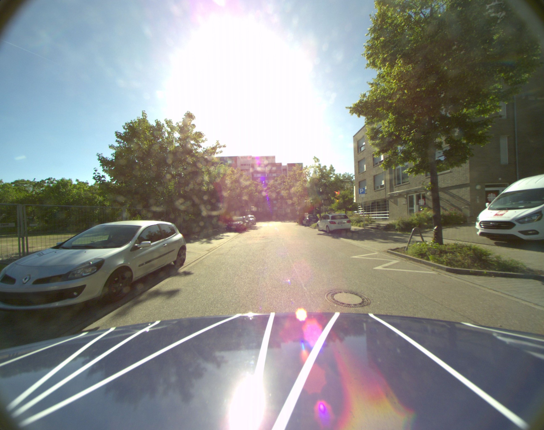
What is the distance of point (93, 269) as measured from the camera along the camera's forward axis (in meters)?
3.30

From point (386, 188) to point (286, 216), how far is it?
41213mm

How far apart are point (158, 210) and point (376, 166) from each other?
22.5 m

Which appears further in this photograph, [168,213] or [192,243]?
[168,213]

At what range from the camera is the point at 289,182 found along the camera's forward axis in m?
35.2

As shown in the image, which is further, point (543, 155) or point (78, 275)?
point (543, 155)

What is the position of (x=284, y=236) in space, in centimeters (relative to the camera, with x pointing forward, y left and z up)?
(1425, -81, -143)

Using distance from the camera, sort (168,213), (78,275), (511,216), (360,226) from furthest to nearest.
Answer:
(360,226)
(168,213)
(511,216)
(78,275)

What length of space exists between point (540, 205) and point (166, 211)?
57.1 feet

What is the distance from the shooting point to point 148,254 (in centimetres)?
452

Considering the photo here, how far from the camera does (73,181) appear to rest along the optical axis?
108 ft

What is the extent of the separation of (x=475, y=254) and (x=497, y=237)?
3479mm

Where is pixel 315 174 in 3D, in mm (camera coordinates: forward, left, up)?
(20904, -4669, 4637)

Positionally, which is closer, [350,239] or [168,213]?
[350,239]

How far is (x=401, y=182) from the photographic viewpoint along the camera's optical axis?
18757 mm

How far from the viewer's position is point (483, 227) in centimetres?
752

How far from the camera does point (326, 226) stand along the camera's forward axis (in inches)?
605

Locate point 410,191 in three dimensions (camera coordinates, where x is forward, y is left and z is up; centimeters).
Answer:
(1696, -1220, 227)

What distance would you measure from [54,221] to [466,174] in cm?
5207

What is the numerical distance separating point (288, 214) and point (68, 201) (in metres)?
50.9

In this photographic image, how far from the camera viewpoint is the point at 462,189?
1250 cm

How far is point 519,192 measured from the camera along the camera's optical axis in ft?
24.3

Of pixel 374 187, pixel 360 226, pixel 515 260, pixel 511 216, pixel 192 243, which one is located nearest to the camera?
pixel 515 260
